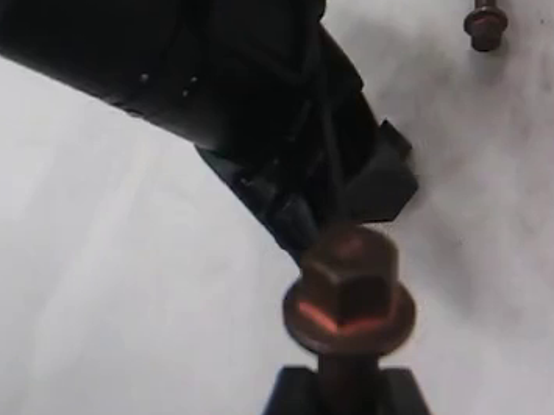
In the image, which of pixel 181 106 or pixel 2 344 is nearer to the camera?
pixel 181 106

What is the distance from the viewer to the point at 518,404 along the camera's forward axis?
0.977 feet

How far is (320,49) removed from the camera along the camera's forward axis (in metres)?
0.267

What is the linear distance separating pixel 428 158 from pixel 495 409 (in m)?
0.107

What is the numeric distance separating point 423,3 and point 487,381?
0.166 m

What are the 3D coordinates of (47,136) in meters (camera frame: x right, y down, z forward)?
(-0.130, -0.041, 0.461)

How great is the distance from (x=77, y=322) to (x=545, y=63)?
10.88 inches

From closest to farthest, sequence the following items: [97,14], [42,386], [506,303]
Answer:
[97,14] < [506,303] < [42,386]

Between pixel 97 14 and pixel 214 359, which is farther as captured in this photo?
pixel 214 359

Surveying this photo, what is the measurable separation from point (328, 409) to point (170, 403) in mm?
299

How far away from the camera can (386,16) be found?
351 mm

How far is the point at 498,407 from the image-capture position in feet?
0.990

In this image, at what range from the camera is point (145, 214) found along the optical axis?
0.416m

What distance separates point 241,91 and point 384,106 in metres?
0.118

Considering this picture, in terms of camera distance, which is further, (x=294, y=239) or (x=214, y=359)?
(x=214, y=359)

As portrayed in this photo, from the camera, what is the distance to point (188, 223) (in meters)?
0.401

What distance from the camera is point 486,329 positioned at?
12.10 inches

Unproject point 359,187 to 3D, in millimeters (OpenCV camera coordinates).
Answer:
(33, -8, 305)

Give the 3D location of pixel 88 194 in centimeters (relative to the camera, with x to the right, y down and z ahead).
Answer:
(-10.2, -0.7, 43.9)

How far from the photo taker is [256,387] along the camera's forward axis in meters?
0.369

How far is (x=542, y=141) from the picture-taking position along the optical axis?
0.303 metres

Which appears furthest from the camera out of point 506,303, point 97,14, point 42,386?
point 42,386

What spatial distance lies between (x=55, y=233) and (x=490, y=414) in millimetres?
262
